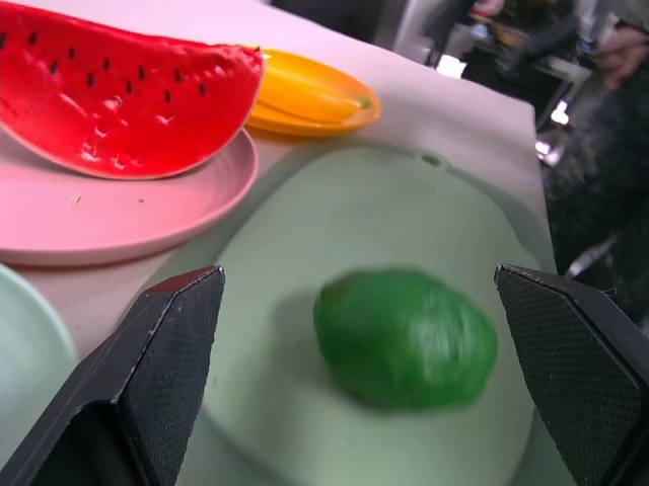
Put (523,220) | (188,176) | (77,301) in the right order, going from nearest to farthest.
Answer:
1. (77,301)
2. (188,176)
3. (523,220)

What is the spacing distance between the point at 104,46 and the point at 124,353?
0.208 metres

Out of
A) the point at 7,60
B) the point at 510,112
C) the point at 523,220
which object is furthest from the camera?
the point at 510,112

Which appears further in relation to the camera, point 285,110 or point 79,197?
point 285,110

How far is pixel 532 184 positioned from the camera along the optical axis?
1.306 feet

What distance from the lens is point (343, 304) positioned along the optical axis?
153 millimetres

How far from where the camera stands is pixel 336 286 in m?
0.165

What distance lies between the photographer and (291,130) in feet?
1.026

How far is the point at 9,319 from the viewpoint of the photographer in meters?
0.143

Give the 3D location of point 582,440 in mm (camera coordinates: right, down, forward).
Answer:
(45, 34, 68)

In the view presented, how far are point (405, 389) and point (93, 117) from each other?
214mm

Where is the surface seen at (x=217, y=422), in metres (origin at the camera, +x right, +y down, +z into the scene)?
(-0.039, 0.065, 0.144)

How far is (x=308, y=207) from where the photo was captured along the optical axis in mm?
261

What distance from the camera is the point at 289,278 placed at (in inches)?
8.15

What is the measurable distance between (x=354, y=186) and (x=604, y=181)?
32.33 inches

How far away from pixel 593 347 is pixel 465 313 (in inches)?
3.43

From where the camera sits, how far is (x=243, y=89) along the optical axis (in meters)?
0.239

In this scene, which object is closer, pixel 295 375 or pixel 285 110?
pixel 295 375

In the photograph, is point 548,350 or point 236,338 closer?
point 548,350

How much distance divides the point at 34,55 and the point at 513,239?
318mm

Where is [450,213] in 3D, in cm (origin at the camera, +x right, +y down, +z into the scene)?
(9.5, -2.4, 30.3)

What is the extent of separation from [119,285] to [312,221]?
0.379ft

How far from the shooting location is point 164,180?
0.247 metres
